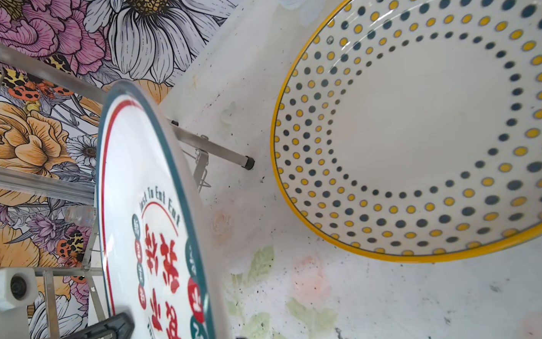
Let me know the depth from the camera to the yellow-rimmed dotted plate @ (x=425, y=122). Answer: 22.8 cm.
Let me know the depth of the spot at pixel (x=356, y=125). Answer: 25.3 cm.
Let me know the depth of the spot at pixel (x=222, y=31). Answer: 47.4 cm.
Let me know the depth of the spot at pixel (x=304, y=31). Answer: 36.2 cm.
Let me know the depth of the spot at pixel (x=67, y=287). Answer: 58.1 cm.
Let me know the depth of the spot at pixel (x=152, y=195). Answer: 13.8 cm.
